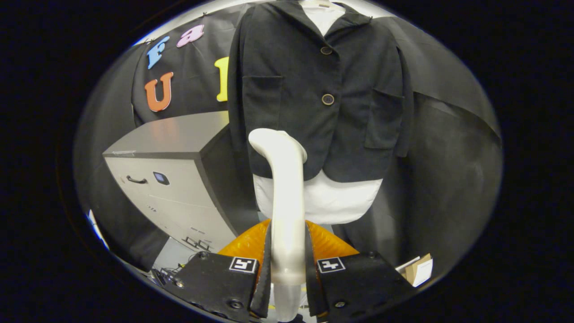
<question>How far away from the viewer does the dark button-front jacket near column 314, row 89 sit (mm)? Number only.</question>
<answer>234</answer>
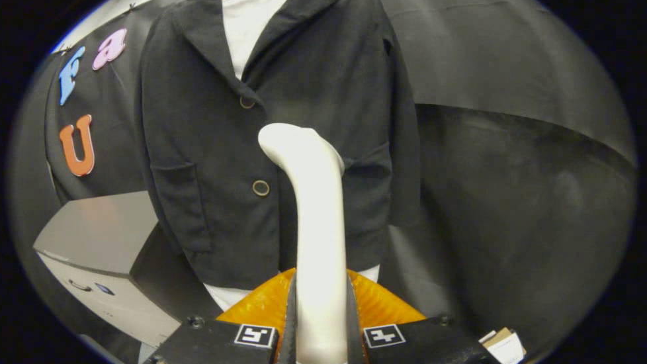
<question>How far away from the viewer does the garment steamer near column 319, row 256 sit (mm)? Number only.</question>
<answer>117</answer>
